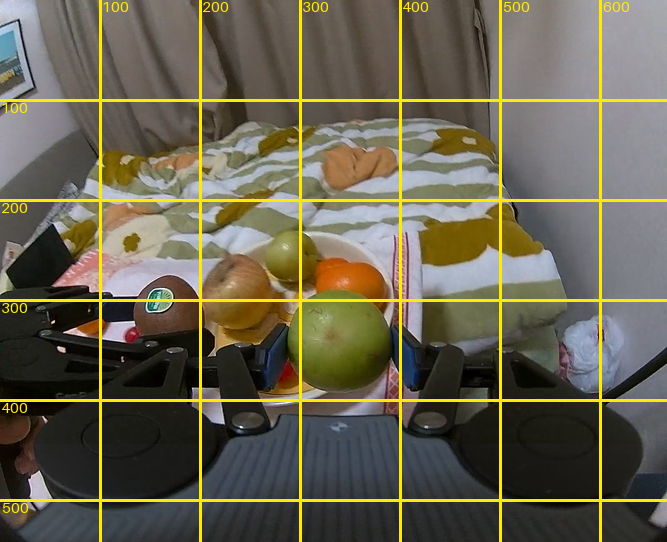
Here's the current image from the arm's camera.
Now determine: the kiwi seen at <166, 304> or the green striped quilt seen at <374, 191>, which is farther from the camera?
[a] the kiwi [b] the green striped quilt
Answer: [b]
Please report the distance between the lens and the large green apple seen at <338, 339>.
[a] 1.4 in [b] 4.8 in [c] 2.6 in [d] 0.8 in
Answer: [b]
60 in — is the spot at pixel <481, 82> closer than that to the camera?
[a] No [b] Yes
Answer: [b]
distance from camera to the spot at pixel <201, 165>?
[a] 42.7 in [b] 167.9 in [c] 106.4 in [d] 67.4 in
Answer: [a]
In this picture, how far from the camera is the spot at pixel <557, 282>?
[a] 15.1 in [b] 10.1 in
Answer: [a]
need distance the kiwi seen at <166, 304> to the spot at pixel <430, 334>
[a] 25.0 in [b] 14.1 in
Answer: [b]
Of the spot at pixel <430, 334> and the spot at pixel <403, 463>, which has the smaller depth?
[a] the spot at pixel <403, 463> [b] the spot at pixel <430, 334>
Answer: [a]
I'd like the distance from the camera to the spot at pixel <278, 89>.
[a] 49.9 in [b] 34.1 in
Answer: [a]
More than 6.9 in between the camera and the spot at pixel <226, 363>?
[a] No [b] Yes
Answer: [a]
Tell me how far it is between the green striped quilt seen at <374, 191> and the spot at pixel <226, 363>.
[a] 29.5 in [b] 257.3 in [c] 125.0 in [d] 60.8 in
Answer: [a]
